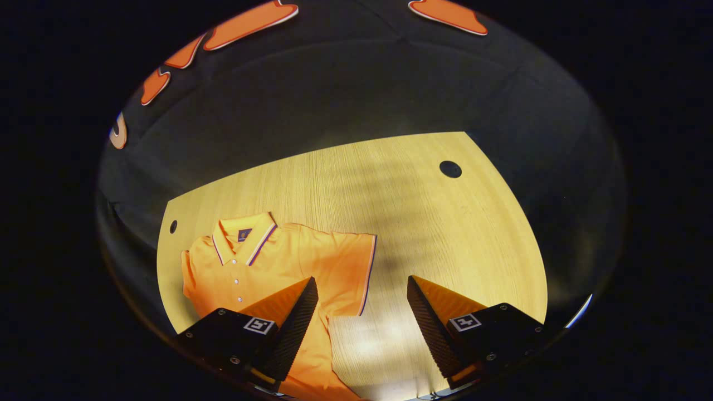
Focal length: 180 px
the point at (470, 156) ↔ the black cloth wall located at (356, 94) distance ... 0.307 metres
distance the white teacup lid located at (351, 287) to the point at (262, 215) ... White teacup lid not found
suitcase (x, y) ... No suitcase in this image
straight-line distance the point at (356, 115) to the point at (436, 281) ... 0.379 metres
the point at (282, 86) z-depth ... 0.217 metres
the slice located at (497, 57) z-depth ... Slice not visible
